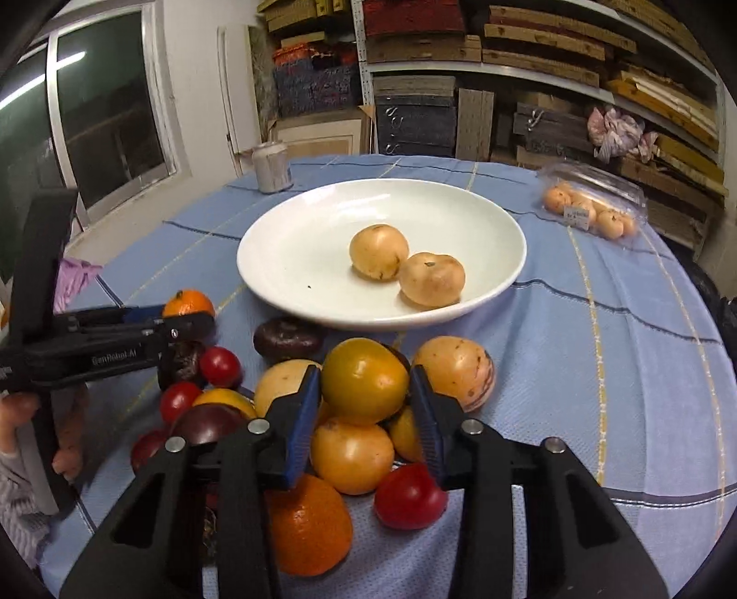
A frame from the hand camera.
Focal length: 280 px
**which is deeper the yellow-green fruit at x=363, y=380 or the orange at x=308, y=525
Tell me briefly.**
Probably the yellow-green fruit.

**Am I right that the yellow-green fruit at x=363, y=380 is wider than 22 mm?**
yes

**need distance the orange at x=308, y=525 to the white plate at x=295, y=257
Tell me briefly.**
My estimate is 232 mm.

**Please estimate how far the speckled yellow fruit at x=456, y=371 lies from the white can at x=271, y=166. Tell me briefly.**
~456 mm

